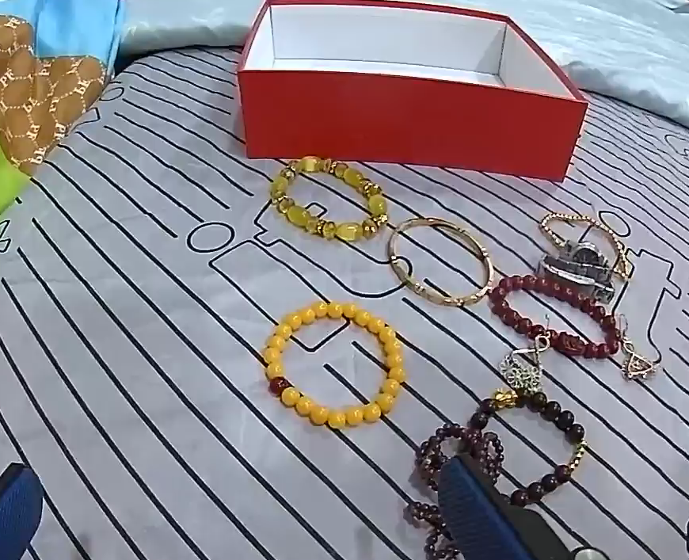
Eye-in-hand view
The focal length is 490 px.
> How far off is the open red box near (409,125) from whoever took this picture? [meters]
0.299
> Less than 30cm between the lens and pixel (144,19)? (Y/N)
N.
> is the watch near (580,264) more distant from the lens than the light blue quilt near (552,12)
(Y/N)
N.
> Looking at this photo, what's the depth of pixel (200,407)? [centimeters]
19.5
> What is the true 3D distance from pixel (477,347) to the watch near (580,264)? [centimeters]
8.5
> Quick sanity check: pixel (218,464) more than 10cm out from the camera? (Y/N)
Y.
